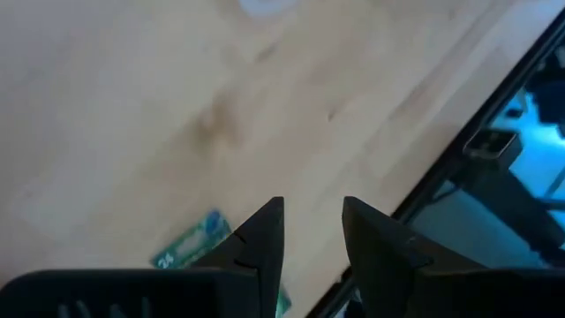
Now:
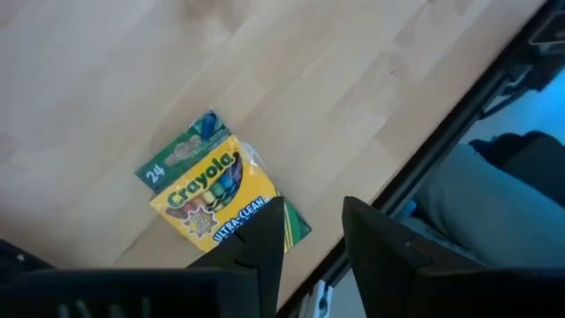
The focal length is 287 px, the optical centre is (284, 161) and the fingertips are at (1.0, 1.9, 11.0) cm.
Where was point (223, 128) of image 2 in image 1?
[224, 223]
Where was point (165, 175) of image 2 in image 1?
[174, 262]
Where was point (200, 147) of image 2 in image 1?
[205, 239]
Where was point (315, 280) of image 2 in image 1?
out of view
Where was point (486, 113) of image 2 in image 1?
[434, 200]
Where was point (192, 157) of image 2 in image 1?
[197, 247]
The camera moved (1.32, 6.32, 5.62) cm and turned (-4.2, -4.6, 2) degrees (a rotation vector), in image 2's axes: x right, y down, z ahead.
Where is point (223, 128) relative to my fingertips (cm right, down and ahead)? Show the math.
Same point in image 1: (224, 223)
Lens distortion: small
With the camera's turn undone = (224, 223) rotated by (4.2, 4.6, -2) degrees = (250, 202)
Disparity in y = 202 - 128 = 74 px
Pixels from centre = 202 - 161 = 41 px
Depth = (focal length * move down - pixels from centre * move ahead) / disparity = (287 * 6.32 - 41 * 5.62) / 74 = (1813.84 - 230.42) / 74 = 1583.42 / 74 = 21.4 cm
Right of the camera = (x - centre x) * depth / focal length = (223 - 284) * 21.4 / 287 = -4.5 cm
Down from the camera = (y - centre y) * depth / focal length = (128 - 161) * 21.4 / 287 = -2.5 cm
Offset = (right, down, depth) - fingertips = (-4.5, -2.5, 21.4) - (1.0, 1.9, 11.0) = (-5.5, -4.4, 10.4) cm
If I closed now, would that point be between the fingertips? no
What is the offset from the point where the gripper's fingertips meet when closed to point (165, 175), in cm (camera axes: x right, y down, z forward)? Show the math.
Same point in image 1: (174, 262)
Lens distortion: small
With the camera's turn undone = (174, 262) rotated by (4.2, 4.6, -2) degrees = (205, 240)
Disparity in y = 240 - 175 = 65 px
Pixels from centre = 240 - 161 = 79 px
Depth = (focal length * move down - pixels from centre * move ahead) / disparity = (287 * 6.32 - 79 * 5.62) / 65 = (1813.84 - 443.98) / 65 = 1369.86 / 65 = 21.1 cm
Right of the camera = (x - centre x) * depth / focal length = (165 - 284) * 21.1 / 287 = -8.7 cm
Down from the camera = (y - centre y) * depth / focal length = (175 - 161) * 21.1 / 287 = 1.0 cm
Offset = (right, down, depth) - fingertips = (-8.7, 1.0, 21.1) - (1.0, 1.9, 11.0) = (-9.7, -0.9, 10.1) cm
If I closed now, would that point be between the fingertips? no
